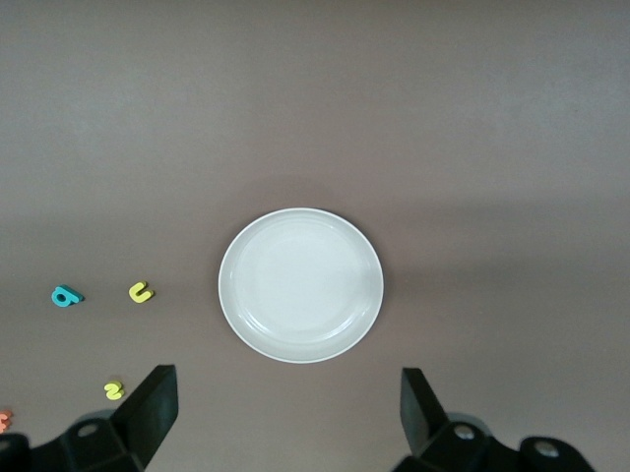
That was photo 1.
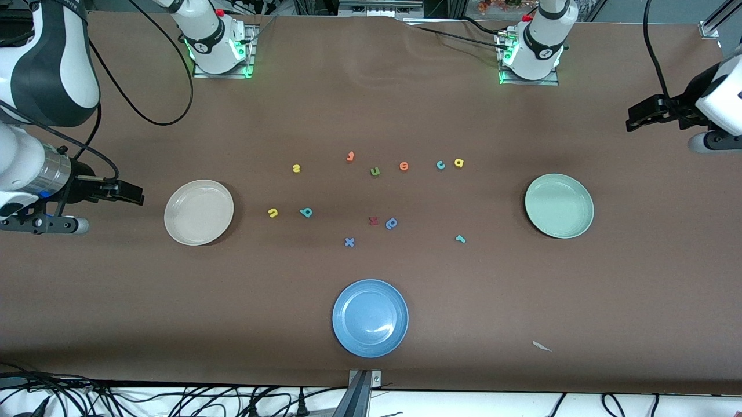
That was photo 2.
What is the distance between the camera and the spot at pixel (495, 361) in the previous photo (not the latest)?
Roughly 504 mm.
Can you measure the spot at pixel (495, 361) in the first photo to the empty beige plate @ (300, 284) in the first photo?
~280 mm
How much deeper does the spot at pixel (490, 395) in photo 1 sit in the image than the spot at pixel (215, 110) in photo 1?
Around 79 mm deeper.
